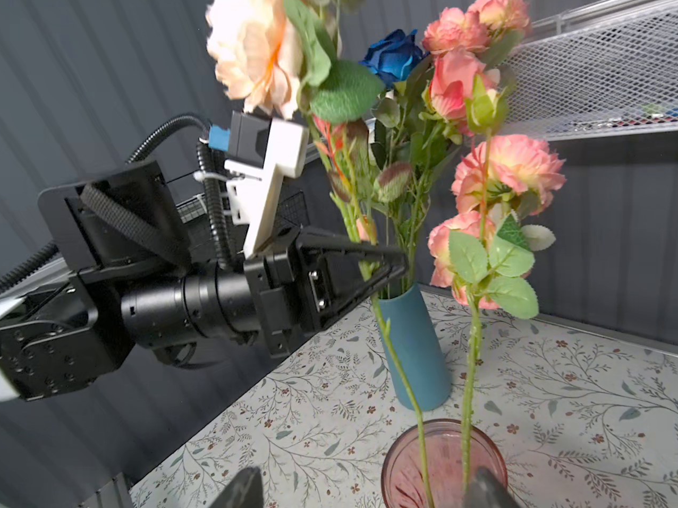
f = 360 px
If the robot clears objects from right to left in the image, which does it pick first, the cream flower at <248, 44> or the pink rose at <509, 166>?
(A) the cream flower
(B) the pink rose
(B) the pink rose

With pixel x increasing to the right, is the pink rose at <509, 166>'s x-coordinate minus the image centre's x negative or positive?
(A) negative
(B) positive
(B) positive

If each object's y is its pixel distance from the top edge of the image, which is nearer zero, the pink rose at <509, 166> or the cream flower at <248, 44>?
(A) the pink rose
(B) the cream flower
(B) the cream flower

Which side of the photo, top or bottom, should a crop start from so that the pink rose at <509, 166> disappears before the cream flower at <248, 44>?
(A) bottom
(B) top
(A) bottom

